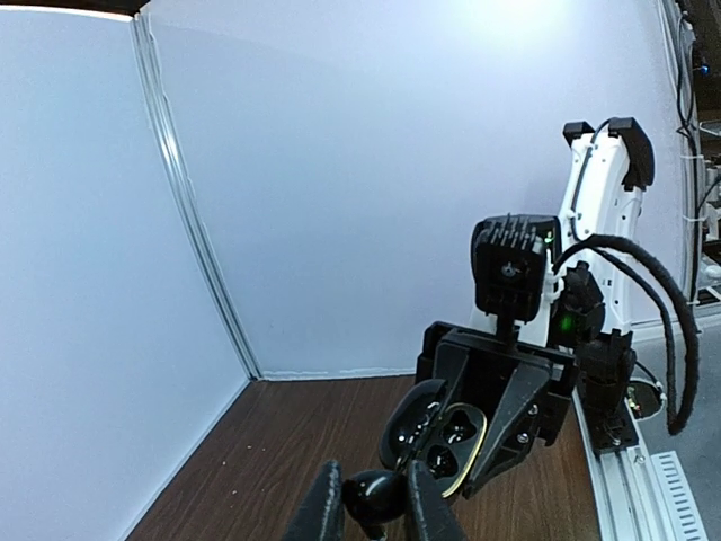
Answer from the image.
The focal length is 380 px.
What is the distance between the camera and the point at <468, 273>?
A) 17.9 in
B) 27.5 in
B) 27.5 in
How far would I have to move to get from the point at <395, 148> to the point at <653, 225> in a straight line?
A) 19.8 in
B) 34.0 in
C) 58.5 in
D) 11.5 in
A) 19.8 in
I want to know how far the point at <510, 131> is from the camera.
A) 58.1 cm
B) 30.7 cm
A) 58.1 cm
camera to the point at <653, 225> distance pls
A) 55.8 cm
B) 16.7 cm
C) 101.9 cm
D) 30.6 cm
A) 55.8 cm
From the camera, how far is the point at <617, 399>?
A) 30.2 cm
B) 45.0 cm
B) 45.0 cm
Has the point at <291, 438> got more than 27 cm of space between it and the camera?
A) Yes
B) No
A) Yes
